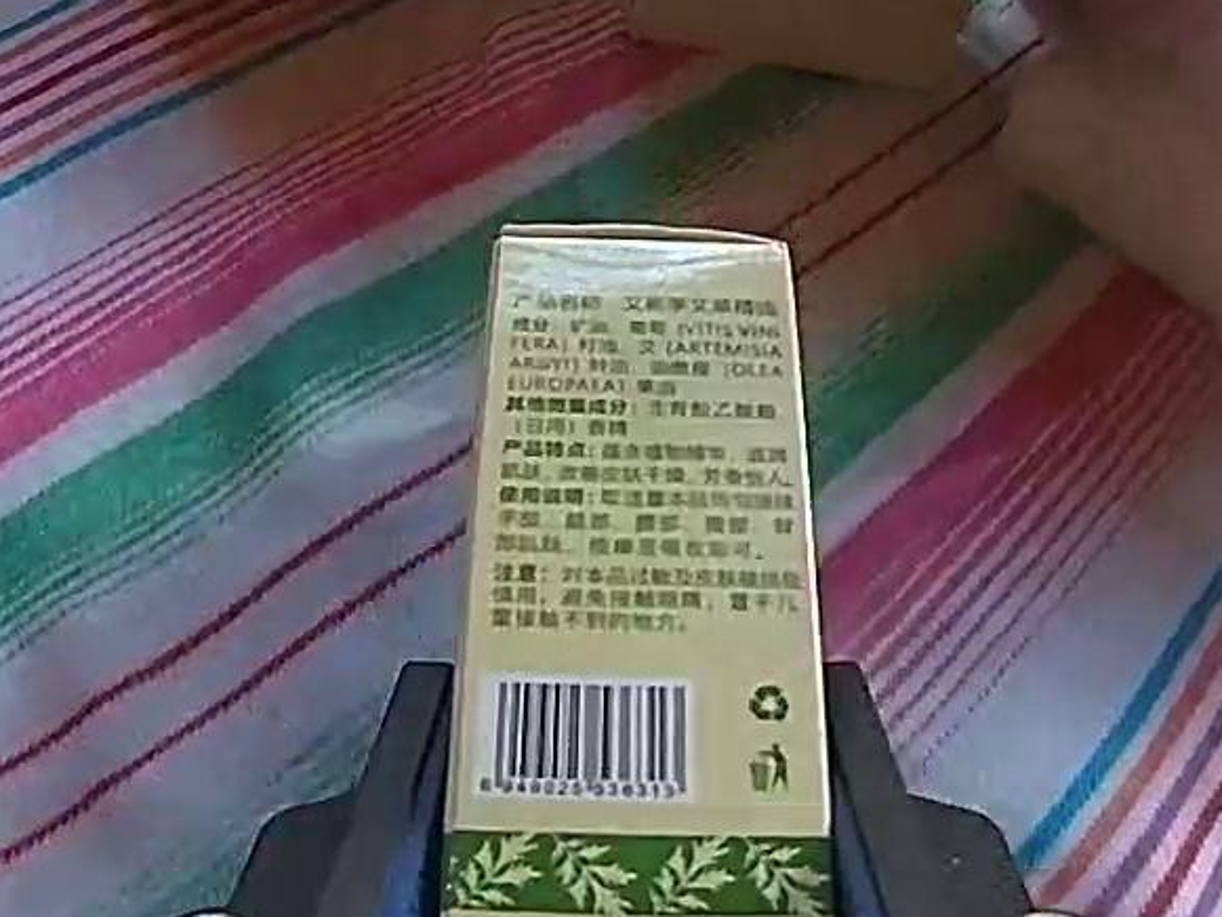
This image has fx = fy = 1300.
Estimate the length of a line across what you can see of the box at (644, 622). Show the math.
True span ≈ 2.9 cm
Edge pixels: (463, 622), (817, 622)
Span in the image = 817 − 463 = 354 px
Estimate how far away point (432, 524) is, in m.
0.142
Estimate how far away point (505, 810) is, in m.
0.093
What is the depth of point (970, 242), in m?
0.182
